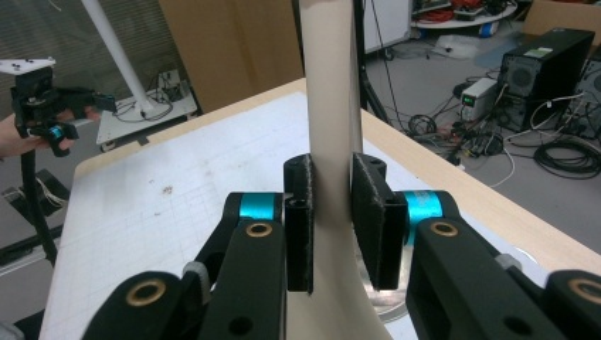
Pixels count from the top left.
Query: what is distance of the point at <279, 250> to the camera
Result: 0.2 feet
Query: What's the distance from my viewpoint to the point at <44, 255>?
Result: 4.5 feet
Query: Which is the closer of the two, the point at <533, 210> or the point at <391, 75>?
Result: the point at <533, 210>
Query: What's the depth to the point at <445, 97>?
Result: 6.0 feet
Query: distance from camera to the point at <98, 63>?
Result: 8.9 feet
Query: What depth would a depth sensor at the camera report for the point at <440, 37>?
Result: 8.1 feet
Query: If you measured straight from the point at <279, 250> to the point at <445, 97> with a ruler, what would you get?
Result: 6.6 feet
